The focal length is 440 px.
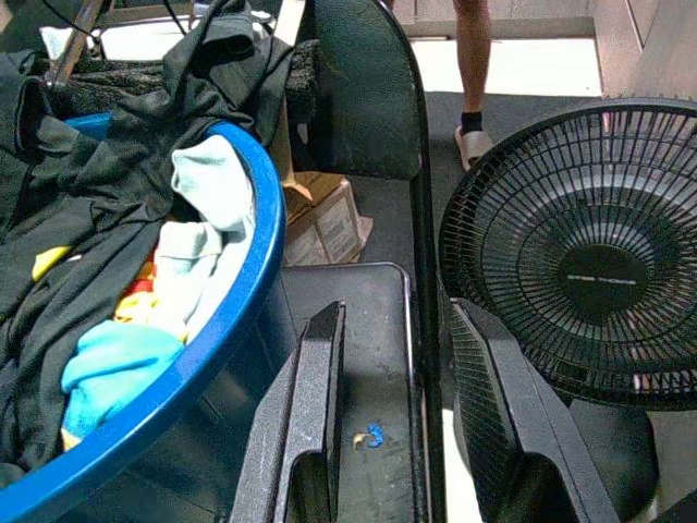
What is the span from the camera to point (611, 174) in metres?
0.379

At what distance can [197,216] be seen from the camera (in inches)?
12.54

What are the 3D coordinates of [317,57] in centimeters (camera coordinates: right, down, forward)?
(-2.3, -15.5, 34.6)

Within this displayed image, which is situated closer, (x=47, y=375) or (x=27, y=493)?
(x=27, y=493)

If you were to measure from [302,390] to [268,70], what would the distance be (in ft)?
0.912

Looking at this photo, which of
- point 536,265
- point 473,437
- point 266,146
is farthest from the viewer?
point 536,265

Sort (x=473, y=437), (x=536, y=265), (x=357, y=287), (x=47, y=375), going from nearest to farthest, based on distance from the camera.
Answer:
(x=473, y=437)
(x=47, y=375)
(x=536, y=265)
(x=357, y=287)

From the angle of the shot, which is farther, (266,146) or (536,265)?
(536,265)

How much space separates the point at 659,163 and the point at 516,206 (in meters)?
0.117

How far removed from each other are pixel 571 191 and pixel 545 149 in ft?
0.147

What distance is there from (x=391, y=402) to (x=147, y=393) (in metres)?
0.315

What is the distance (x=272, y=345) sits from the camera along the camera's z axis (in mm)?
237

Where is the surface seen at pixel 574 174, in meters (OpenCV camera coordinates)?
(0.203, -0.071, 0.392)

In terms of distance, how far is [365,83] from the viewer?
1.228 feet

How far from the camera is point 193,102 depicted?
0.946 ft

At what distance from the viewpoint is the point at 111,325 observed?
0.243m

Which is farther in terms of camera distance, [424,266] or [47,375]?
[424,266]

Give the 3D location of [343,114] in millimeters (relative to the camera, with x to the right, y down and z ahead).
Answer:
(-3, -122, 384)

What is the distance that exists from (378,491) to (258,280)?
0.884 feet

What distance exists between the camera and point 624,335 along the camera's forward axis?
431mm

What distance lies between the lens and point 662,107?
33.6cm

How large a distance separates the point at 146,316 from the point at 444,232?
0.321 meters

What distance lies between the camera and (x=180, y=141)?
0.293 meters
